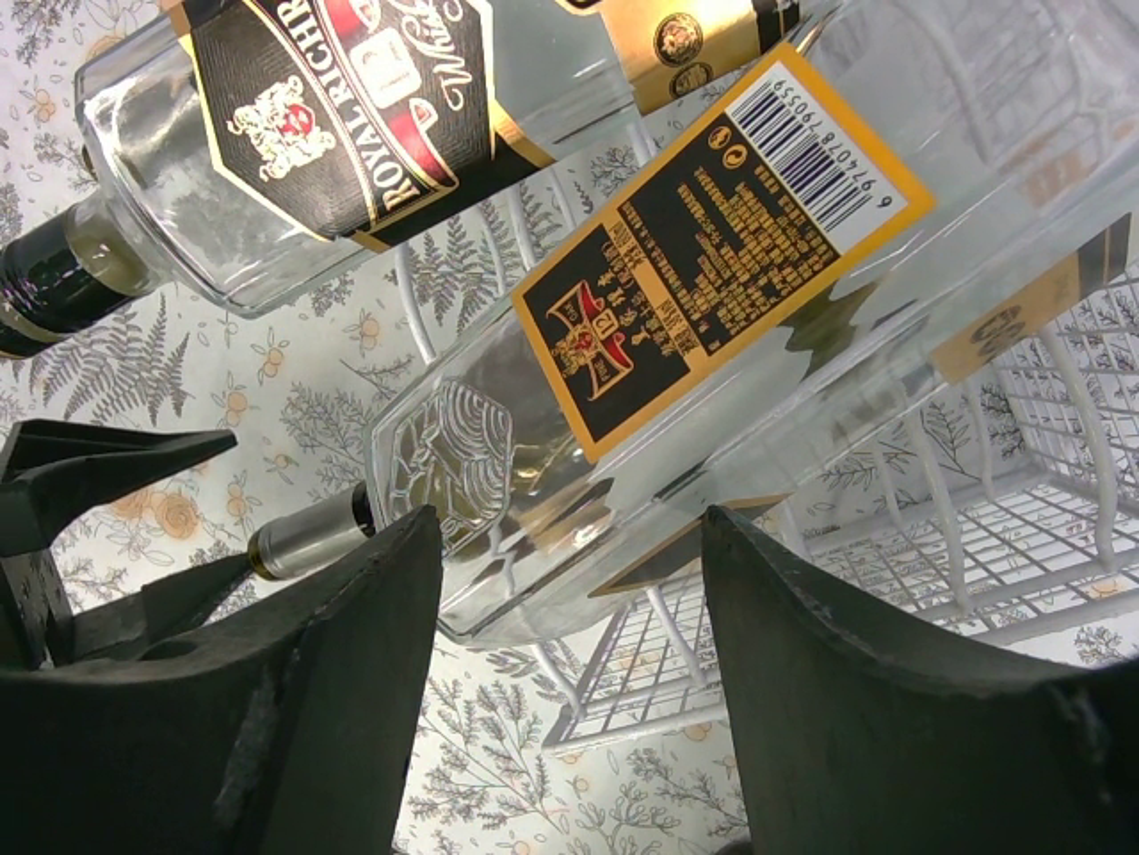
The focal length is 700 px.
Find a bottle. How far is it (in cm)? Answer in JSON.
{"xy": [271, 138], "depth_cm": 15.3}
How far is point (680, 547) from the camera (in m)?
0.158
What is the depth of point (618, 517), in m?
0.142
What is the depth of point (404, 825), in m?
0.399
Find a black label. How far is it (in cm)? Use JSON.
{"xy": [349, 111], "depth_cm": 14.9}
